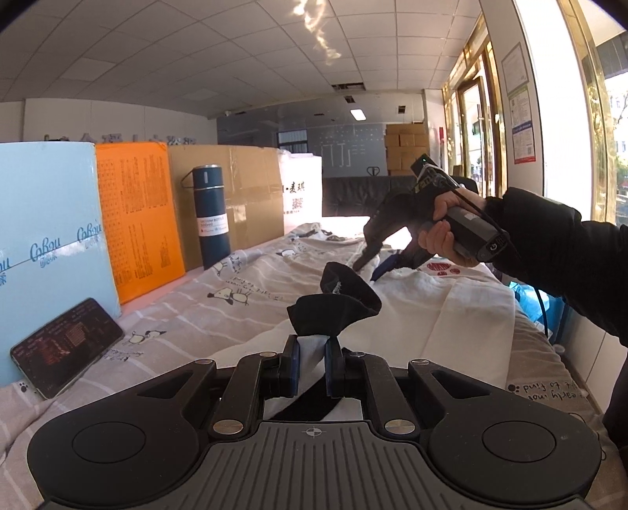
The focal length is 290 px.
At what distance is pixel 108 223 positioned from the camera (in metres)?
0.41

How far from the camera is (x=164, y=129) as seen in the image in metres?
4.38

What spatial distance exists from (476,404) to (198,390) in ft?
0.25

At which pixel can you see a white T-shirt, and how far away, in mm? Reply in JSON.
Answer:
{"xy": [431, 310], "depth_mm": 329}

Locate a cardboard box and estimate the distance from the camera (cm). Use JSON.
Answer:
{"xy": [243, 196], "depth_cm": 74.0}

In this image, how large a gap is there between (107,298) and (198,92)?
4912 millimetres

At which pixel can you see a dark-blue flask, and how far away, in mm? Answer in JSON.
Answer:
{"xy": [212, 220], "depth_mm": 560}

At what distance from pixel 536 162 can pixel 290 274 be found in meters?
1.28

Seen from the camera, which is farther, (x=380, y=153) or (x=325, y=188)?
(x=380, y=153)

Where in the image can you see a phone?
(64, 345)

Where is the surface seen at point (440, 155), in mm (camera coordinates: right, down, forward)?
(2105, -1943, 4363)

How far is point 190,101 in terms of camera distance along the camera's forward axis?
4242mm

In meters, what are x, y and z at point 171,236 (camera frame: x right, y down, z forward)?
(-0.289, -0.069, 0.538)

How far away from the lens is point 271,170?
2.736 ft

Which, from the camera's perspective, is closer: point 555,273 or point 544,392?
point 544,392

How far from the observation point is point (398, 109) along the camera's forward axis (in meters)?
4.96

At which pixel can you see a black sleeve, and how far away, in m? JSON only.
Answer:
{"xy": [549, 251], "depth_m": 0.244}

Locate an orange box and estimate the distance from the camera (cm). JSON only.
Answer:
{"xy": [137, 220], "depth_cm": 46.1}

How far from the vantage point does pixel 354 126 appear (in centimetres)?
550.2

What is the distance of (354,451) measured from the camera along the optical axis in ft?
0.17

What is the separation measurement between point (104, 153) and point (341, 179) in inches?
71.58

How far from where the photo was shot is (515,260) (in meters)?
0.27

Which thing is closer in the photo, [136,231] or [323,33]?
[136,231]
